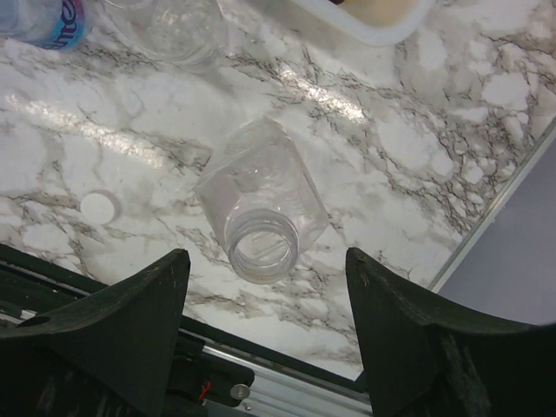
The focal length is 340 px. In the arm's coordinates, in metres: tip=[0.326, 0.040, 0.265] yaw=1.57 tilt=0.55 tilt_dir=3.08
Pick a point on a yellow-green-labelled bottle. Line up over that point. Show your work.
Yellow-green-labelled bottle: at (261, 217)
Spot straight below the gripper: (266, 223)
Error right in the image ≈ -0.003 m
Error up in the image ≈ 0.003 m
Image right, in the arm's axes = (cos(yaw), sin(yaw)) = (cos(1.57), sin(1.57)) = (0.001, 1.000)
Image up, in the arm's axes = (-sin(yaw), cos(yaw)) = (-1.000, 0.001)
Move = error right × image right + error up × image up = -0.003 × (0.001, 1.000) + 0.003 × (-1.000, 0.001) = (-0.003, -0.003) m
Goal = tip + move = (0.326, 0.040) + (-0.003, -0.003) = (0.323, 0.037) m
Distance to move = √((-0.003)² + (-0.003)²) = 0.004 m
Lined up before the move (within 0.02 m)? 0.004 < 0.02, so yes
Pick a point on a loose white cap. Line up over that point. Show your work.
Loose white cap: at (99, 207)
Spot straight below the gripper: (266, 223)
Error right in the image ≈ -0.193 m
Error up in the image ≈ -0.053 m (measured in the arm's xy plane; from this camera angle, the point appears above the landing spot)
Image right, in the arm's axes = (cos(yaw), sin(yaw)) = (cos(1.57), sin(1.57)) = (0.001, 1.000)
Image up, in the arm's axes = (-sin(yaw), cos(yaw)) = (-1.000, 0.001)
Move = error right × image right + error up × image up = -0.193 × (0.001, 1.000) + (-0.053) × (-1.000, 0.001) = (0.053, -0.193) m
Goal = tip + move = (0.326, 0.040) + (0.053, -0.193) = (0.379, -0.153) m
Distance to move = √(0.053² + (-0.193)²) = 0.200 m
Lined up before the move (within 0.02 m)? 0.200 ≥ 0.02, so no
